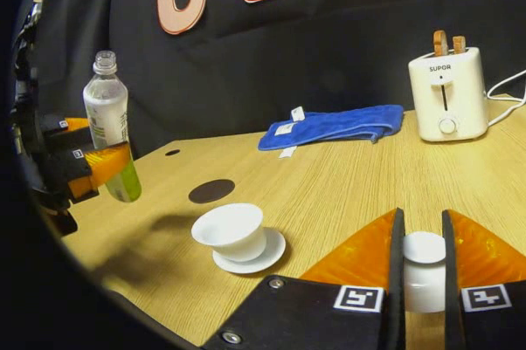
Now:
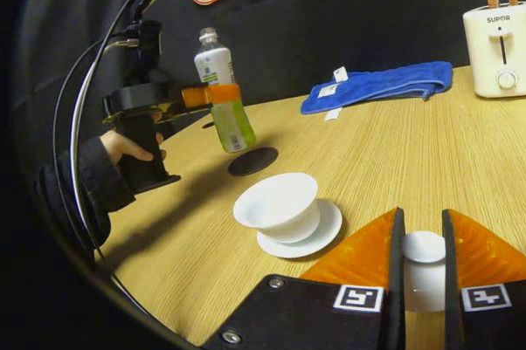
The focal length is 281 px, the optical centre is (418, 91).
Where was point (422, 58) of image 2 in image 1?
[375, 101]
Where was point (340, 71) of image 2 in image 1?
[297, 110]
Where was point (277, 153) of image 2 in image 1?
[234, 185]
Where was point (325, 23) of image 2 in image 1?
[284, 62]
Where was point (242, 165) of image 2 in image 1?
[201, 193]
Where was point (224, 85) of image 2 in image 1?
moved
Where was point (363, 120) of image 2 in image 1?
[314, 159]
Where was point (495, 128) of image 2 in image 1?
[433, 171]
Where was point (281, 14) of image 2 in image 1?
[244, 50]
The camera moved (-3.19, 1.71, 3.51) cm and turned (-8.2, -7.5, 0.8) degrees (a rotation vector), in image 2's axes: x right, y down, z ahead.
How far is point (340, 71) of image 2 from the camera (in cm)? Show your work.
Same point in image 1: (297, 110)
Lens distortion: too large to triangulate
Depth ≈ 80.9 cm
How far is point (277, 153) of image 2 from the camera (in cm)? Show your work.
Same point in image 1: (234, 185)
Lens distortion: too large to triangulate
Depth ≈ 43.5 cm
